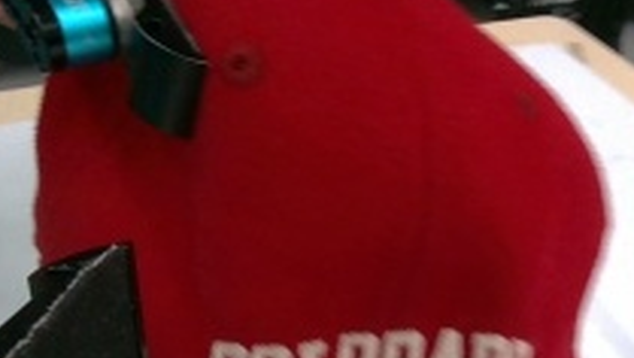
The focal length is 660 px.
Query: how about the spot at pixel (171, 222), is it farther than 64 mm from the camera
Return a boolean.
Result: true
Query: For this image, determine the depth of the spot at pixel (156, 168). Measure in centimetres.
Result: 13.2 cm
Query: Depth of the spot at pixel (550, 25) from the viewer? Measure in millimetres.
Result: 678 mm
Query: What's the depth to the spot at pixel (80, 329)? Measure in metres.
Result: 0.074 m
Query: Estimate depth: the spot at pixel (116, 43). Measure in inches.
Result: 5.1 in
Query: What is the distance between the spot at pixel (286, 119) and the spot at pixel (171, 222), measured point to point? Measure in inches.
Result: 1.3 in
